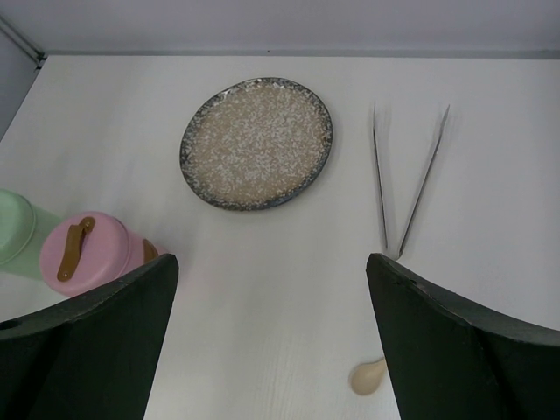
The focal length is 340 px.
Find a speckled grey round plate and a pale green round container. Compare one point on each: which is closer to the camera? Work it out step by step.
Speckled grey round plate: pixel (255, 144), depth: about 61.1 cm
Pale green round container: pixel (26, 225), depth: about 45.2 cm
Depths: 45.2 < 61.1
Closer: pale green round container
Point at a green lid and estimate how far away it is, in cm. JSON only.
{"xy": [16, 210], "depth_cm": 45.3}
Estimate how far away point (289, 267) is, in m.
0.522
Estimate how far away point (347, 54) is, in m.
0.667
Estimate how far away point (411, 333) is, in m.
0.102
